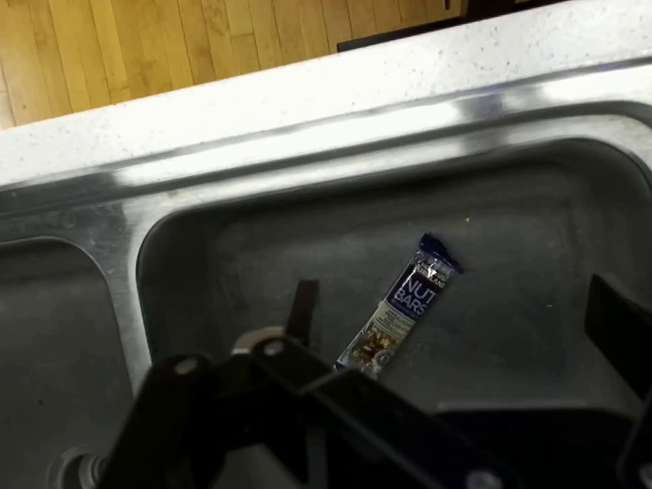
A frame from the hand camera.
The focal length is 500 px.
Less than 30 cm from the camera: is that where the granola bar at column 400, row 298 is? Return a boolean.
false
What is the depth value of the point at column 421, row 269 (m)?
0.431 m
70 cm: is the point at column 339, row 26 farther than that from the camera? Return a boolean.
true
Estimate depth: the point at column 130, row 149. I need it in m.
0.359 m
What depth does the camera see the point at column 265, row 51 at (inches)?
47.6 in
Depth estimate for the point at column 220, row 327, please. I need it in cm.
47.5 cm
